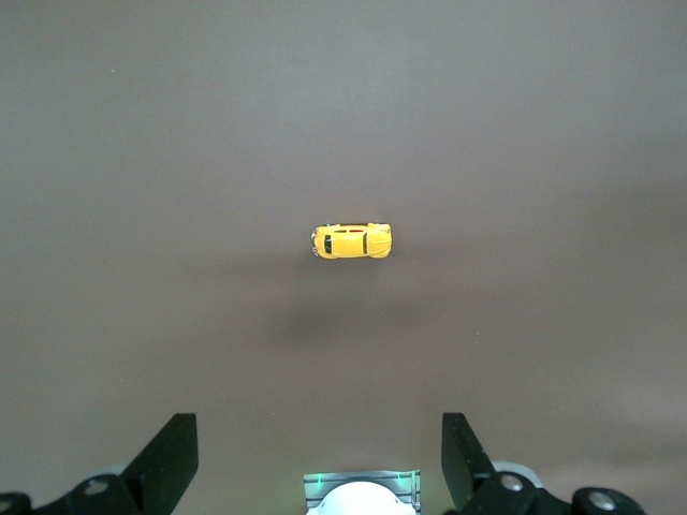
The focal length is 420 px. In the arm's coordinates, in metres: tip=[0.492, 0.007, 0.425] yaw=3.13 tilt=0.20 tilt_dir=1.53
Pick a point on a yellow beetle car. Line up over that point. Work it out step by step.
Yellow beetle car: at (335, 240)
Going straight down, the gripper lands at: (340, 217)
Error right in the image ≈ -0.007 m
Error up in the image ≈ -0.026 m
Image right, in the arm's axes = (cos(yaw), sin(yaw)) = (cos(3.13), sin(3.13)) = (-1.000, 0.012)
Image up, in the arm's axes = (-sin(yaw), cos(yaw)) = (-0.012, -1.000)
Move = error right * image right + error up * image up = -0.007 * (-1.000, 0.012) + (-0.026) * (-0.012, -1.000) = (0.007, 0.026) m
New position = tip + move = (0.492, 0.007) + (0.007, 0.026) = (0.499, 0.033) m
Distance to move = sqrt(0.007^2 + 0.026^2) = 0.027 m
Lined up before moving (within 0.02 m)? 0.027 >= 0.02, so no
